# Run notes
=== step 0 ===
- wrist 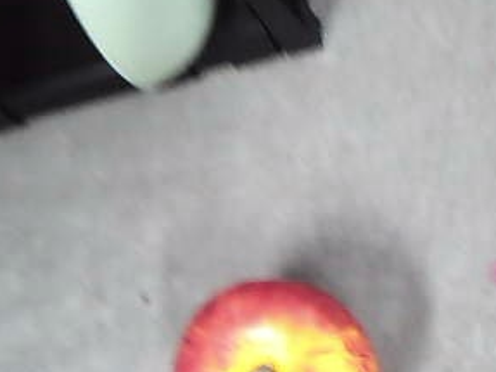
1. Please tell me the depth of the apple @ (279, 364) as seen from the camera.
261 mm
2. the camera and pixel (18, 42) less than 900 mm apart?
Yep
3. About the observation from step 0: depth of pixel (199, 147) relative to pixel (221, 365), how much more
101 mm
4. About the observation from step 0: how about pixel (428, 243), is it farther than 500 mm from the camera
Nope
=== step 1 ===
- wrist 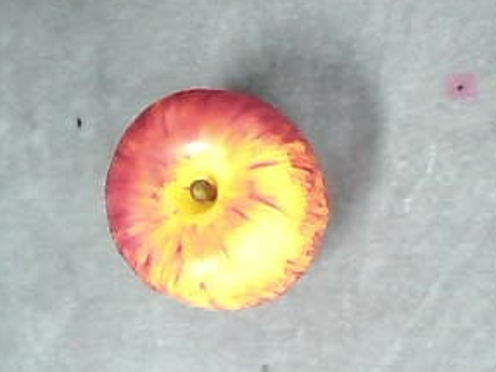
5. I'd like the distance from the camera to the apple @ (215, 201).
249 mm
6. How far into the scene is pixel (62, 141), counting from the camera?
346 mm
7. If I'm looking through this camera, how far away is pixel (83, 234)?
339 mm
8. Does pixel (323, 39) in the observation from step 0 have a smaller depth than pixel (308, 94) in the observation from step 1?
Nope
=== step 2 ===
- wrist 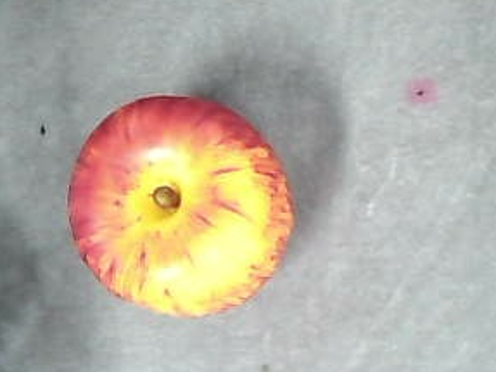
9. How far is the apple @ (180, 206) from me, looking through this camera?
249 mm
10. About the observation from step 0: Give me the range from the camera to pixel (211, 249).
352 mm
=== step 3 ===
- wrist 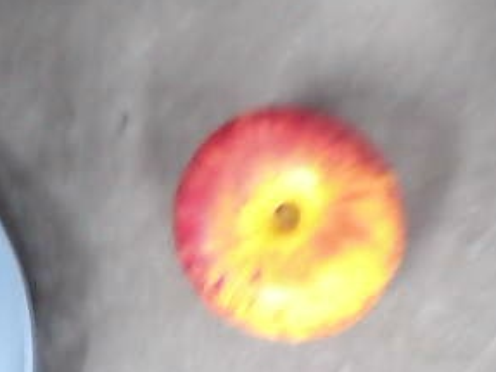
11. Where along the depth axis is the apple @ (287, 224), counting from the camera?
233 mm
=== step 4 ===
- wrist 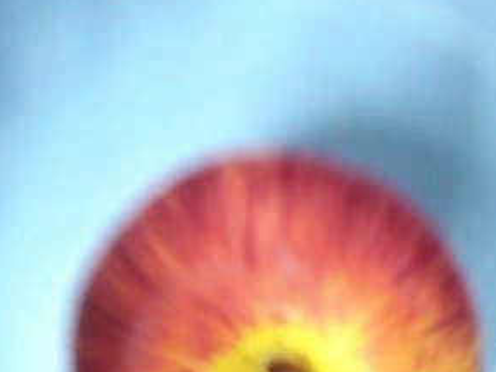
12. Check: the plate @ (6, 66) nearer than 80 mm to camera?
Nope
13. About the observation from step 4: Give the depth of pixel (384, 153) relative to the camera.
184 mm
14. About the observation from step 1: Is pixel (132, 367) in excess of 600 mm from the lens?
Nope
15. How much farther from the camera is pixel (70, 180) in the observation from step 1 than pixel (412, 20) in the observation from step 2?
55 mm
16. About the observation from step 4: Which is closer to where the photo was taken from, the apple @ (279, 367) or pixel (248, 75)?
The apple @ (279, 367)
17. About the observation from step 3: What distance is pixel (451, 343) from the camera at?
273 mm
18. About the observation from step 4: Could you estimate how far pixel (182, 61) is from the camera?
190 mm
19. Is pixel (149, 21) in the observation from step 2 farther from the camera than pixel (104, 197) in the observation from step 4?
Yep
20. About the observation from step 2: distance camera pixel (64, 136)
337 mm
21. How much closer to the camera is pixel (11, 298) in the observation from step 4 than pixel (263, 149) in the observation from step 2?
63 mm
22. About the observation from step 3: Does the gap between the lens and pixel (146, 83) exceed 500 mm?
Nope
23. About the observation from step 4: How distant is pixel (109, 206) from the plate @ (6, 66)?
42 mm
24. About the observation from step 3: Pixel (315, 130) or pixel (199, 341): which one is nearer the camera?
Pixel (315, 130)
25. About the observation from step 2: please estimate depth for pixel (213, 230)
242 mm
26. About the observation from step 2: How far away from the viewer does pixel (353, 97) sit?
294 mm
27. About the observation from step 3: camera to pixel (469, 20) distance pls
286 mm
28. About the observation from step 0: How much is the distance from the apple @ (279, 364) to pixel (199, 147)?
136 mm
